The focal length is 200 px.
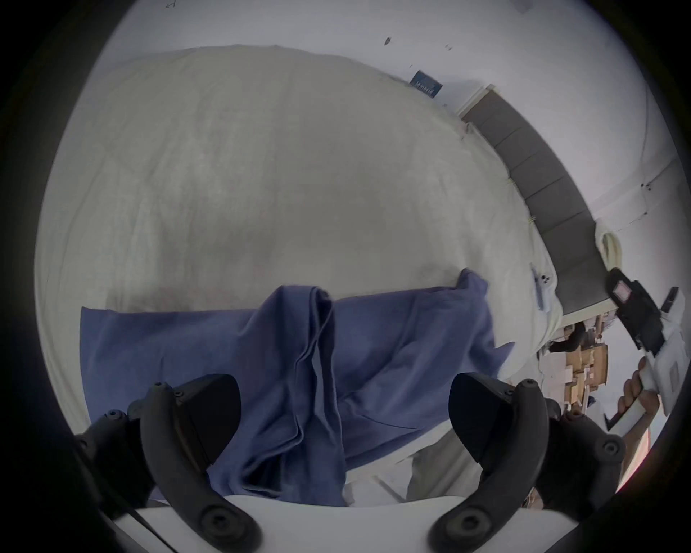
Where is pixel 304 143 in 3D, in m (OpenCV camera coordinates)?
(-0.055, -0.178, 0.230)

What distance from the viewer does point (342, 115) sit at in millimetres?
291

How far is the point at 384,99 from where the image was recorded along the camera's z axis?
411 millimetres

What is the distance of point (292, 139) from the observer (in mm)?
223

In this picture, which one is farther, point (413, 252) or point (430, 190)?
point (430, 190)

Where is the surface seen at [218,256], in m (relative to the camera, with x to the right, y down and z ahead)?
(-0.108, -0.018, 0.151)

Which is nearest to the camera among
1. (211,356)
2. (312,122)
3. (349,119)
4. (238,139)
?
(211,356)

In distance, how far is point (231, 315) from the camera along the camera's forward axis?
13.8 centimetres

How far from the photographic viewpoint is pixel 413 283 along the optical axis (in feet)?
0.78

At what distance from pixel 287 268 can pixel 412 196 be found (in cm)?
22.4

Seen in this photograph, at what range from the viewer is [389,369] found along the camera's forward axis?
0.17m

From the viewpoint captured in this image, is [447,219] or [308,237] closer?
[308,237]

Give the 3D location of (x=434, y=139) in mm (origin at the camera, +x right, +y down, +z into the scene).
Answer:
(235, -366, 429)

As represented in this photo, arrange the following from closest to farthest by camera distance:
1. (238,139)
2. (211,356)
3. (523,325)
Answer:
1. (211,356)
2. (238,139)
3. (523,325)

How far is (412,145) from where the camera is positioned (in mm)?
353

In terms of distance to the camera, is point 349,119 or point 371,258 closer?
point 371,258

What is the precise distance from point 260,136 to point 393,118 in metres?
0.33

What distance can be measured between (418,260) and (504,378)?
0.30m

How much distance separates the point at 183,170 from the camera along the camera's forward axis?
5.95 inches

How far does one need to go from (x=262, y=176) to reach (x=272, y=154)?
0.04 metres

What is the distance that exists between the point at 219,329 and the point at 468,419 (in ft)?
0.52

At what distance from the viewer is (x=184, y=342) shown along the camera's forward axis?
0.11 m

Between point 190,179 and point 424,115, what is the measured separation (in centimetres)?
68.1
